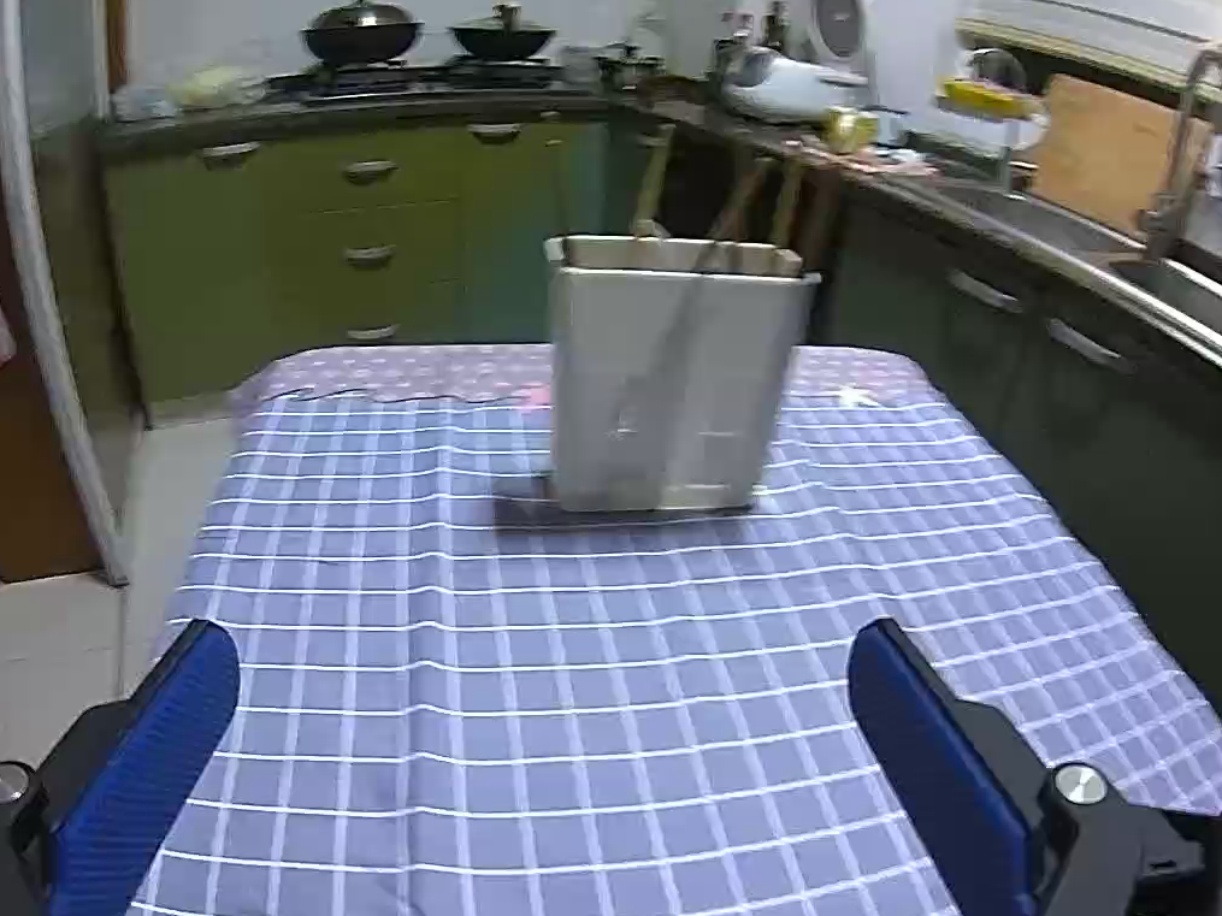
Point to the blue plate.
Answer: Can't see any blue plate.
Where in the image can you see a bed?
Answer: Not found.
Give the pixel coordinates of a blue checked cloth.
Answer: (612, 776)
